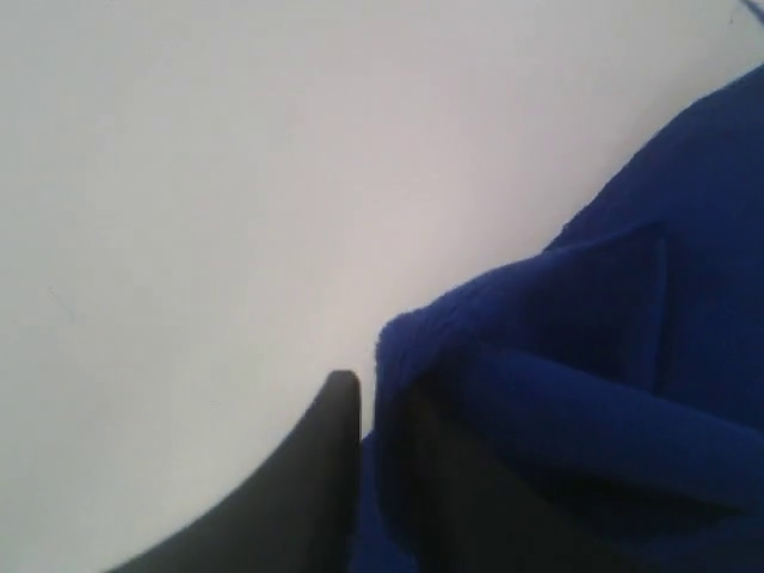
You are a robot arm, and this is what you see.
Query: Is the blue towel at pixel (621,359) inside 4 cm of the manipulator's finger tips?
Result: No
